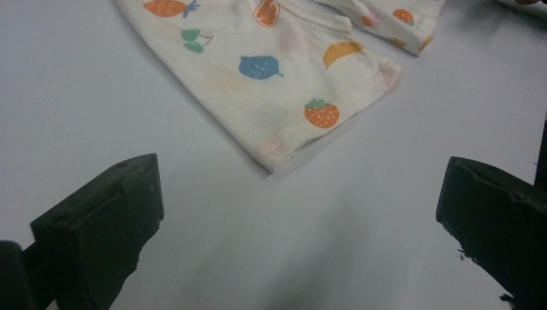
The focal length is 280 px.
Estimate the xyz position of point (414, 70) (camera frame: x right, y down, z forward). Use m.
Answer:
(0.121, -0.073, 0.239)

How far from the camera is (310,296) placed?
0.121m

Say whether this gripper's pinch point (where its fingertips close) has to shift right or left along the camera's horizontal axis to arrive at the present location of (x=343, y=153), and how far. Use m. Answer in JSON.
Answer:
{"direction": "right", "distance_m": 0.033}

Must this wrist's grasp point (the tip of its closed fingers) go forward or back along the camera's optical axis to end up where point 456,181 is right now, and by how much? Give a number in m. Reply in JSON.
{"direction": "back", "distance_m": 0.035}

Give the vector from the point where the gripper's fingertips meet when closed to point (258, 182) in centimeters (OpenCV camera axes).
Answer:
(-1.7, 0.7, 3.5)

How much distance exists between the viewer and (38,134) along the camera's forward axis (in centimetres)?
14.1

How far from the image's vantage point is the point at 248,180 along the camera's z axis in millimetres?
148

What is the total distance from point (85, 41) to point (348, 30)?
20.0 centimetres

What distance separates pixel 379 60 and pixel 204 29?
0.145 m

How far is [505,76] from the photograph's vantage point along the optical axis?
261mm

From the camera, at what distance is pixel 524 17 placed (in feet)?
1.157

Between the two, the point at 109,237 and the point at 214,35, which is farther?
the point at 214,35

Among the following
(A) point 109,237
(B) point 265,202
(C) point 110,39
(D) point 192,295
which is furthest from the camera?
(C) point 110,39

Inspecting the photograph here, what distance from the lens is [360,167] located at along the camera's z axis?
167 millimetres

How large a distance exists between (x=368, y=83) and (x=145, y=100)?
15.9 cm

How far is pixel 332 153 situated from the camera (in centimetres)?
16.9

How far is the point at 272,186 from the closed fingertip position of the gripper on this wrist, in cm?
3.8

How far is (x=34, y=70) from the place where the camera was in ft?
0.539

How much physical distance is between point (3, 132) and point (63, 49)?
0.069 metres

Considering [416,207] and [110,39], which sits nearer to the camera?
[416,207]

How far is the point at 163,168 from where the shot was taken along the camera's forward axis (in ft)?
0.470

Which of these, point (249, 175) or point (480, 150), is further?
point (480, 150)

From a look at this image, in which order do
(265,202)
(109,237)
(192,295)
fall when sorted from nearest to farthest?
1. (109,237)
2. (192,295)
3. (265,202)

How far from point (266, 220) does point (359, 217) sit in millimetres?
50

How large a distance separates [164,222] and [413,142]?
16.0 centimetres

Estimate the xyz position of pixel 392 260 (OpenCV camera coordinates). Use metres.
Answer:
(0.059, 0.052, 0.138)

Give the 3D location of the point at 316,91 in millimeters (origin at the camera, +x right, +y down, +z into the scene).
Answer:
(30, -45, 198)
